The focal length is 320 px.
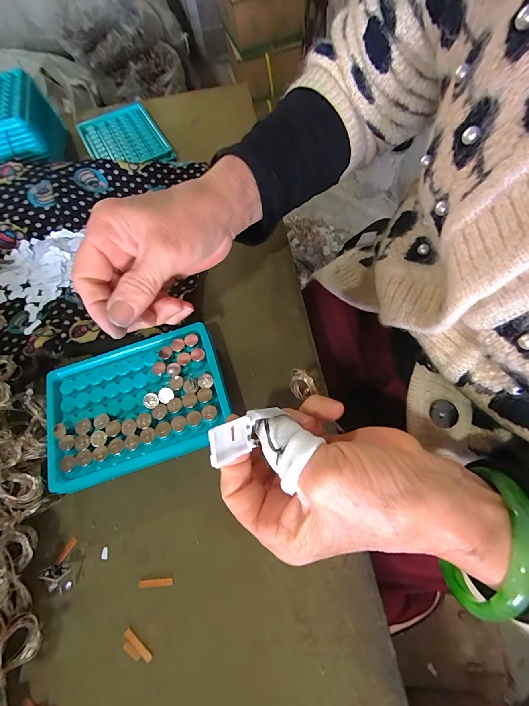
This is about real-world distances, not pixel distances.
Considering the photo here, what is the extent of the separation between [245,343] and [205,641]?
204 millimetres

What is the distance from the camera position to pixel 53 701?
0.188m

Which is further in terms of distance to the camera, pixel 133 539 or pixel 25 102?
pixel 25 102

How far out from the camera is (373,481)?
0.464ft

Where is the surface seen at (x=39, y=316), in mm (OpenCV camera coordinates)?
(-216, -35, 308)

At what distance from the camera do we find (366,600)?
7.68 inches

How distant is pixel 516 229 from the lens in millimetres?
138

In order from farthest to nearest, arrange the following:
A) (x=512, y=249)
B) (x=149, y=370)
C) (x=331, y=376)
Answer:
(x=331, y=376) → (x=149, y=370) → (x=512, y=249)

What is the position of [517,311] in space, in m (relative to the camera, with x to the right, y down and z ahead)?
(0.121, -0.020, 0.153)

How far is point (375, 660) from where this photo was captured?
0.183m

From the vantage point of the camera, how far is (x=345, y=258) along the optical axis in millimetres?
399

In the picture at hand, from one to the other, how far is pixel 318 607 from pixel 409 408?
0.161 metres

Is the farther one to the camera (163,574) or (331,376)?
(331,376)

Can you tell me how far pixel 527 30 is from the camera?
133mm

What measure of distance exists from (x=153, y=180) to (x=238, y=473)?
356 mm

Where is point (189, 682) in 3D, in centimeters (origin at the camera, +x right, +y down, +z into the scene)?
(-4.3, 18.9, 18.4)

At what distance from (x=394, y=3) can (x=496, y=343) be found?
0.763 ft

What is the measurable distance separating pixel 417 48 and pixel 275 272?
186mm

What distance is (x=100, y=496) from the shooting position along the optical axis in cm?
23.3

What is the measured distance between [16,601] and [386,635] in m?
0.232

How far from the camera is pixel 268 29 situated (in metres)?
1.306

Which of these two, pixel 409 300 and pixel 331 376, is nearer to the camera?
pixel 409 300

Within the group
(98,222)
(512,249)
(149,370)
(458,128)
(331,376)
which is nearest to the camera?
(512,249)
